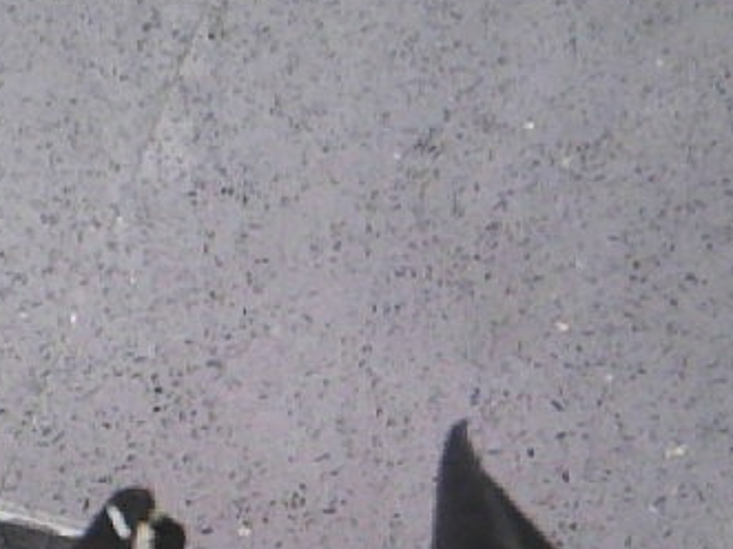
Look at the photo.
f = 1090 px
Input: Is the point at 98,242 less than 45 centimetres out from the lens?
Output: yes
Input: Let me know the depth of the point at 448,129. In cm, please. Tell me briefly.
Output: Looking through the camera, the point at 448,129 is about 34.5 centimetres away.
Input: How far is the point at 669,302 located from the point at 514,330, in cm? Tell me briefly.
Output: The point at 669,302 and the point at 514,330 sit about 4.6 centimetres from each other.
